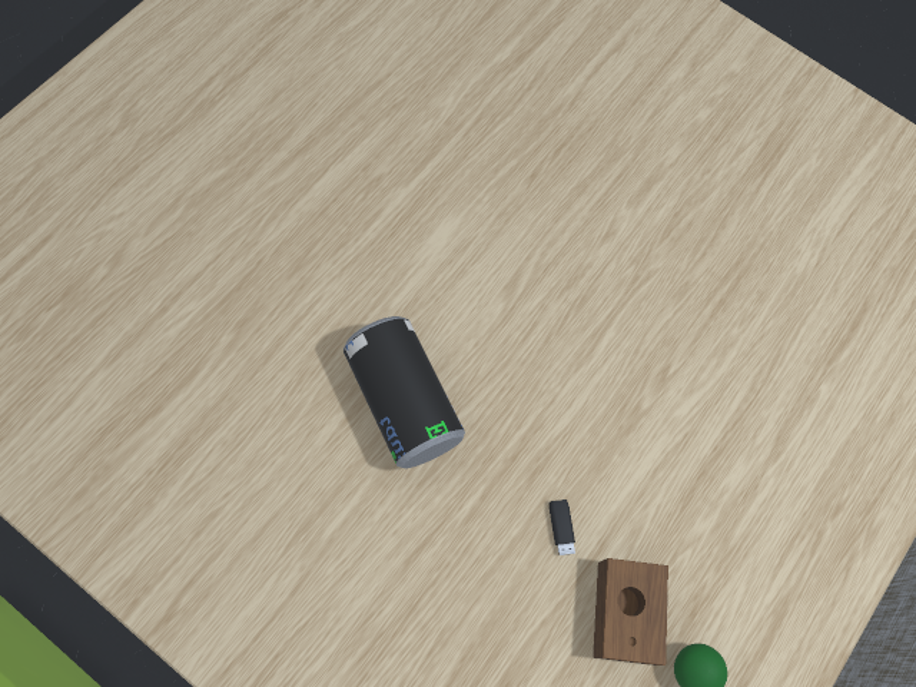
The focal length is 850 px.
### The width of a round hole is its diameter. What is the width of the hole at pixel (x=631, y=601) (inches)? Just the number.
1

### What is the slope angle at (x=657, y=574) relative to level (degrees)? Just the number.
0

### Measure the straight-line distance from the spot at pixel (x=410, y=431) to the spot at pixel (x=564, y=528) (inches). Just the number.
6

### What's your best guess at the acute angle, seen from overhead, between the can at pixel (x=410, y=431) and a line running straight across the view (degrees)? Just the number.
64

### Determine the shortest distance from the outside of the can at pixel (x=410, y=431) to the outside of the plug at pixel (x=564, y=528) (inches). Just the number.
4

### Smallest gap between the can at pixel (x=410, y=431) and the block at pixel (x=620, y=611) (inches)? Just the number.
6

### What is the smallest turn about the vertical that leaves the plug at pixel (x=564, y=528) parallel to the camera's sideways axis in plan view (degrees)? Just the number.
83

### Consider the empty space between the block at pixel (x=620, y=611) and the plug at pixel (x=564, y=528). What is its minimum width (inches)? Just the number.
1

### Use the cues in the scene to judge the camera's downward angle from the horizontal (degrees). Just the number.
69

